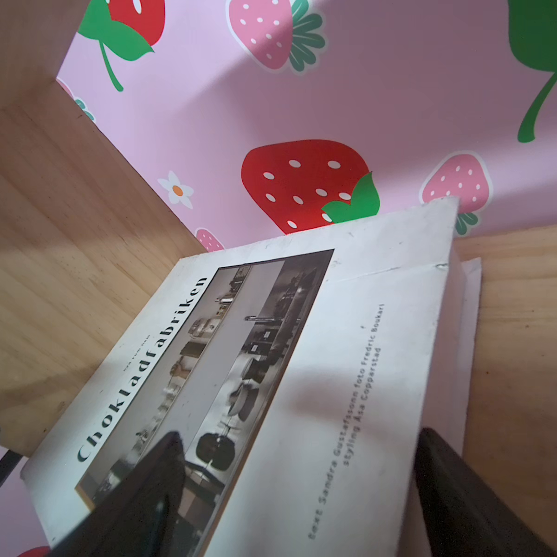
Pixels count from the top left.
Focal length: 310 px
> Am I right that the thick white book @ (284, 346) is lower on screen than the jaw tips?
No.
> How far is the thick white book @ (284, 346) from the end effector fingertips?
Distance is 52 mm.
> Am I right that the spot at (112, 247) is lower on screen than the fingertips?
No.
